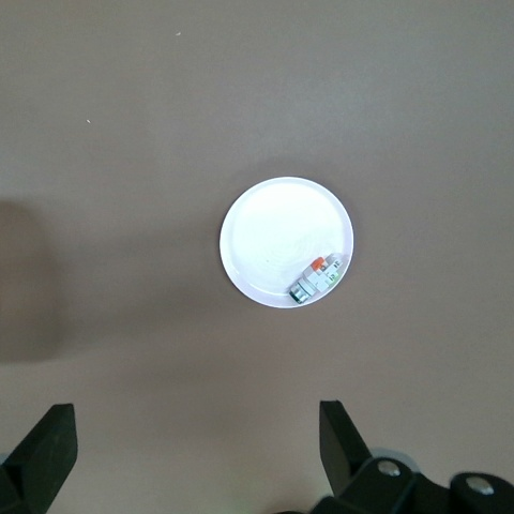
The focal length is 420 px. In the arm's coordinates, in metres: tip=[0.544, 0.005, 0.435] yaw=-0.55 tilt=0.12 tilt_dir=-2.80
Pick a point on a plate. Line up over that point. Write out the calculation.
Plate: at (288, 222)
Spot straight below the gripper: (237, 237)
Gap right in the image: about 0.072 m
Gap up in the image: about 0.022 m
Image right, in the arm's axes = (cos(yaw), sin(yaw)) = (cos(-0.55), sin(-0.55)) = (0.853, -0.523)
Image up, in the arm's axes = (-sin(yaw), cos(yaw)) = (0.523, 0.853)
Move = gap right * image right + gap up * image up = 0.072 * (0.853, -0.523) + 0.022 * (0.523, 0.853) = (0.073, -0.019) m
Goal = tip + move = (0.544, 0.005) + (0.073, -0.019) = (0.617, -0.014) m
Length of the move = sqrt(0.073^2 + (-0.019)^2) = 0.075 m
Lined up before moving (within 0.02 m)? 0.075 >= 0.02, so no
